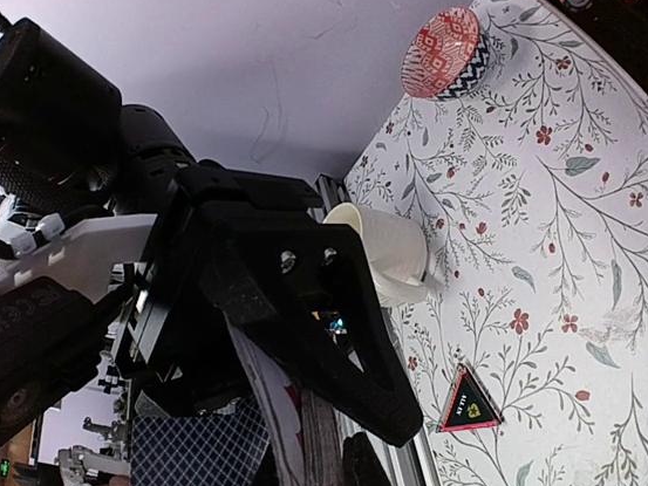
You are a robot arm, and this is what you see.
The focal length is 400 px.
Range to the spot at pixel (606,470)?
0.190 metres
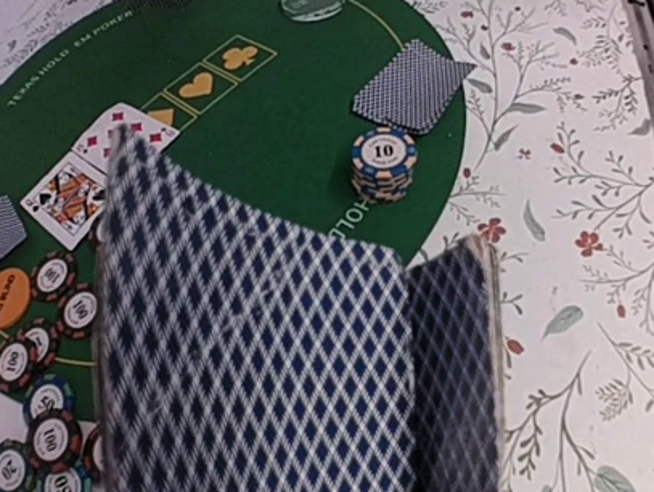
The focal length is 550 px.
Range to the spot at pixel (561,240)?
0.318 metres
